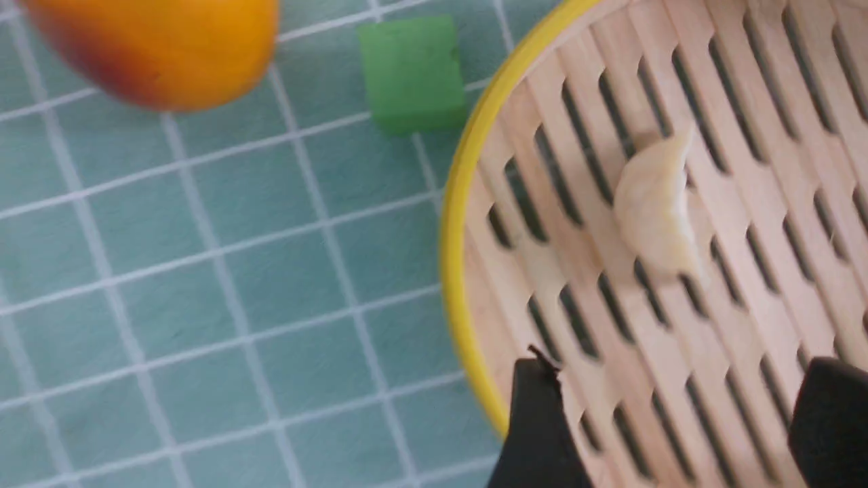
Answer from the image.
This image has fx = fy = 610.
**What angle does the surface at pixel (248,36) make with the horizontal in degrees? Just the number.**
79

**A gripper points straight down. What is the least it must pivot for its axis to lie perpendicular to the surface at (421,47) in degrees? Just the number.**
2

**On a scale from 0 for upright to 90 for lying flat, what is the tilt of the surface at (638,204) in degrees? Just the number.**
39

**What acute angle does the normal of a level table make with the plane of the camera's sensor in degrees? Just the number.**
88

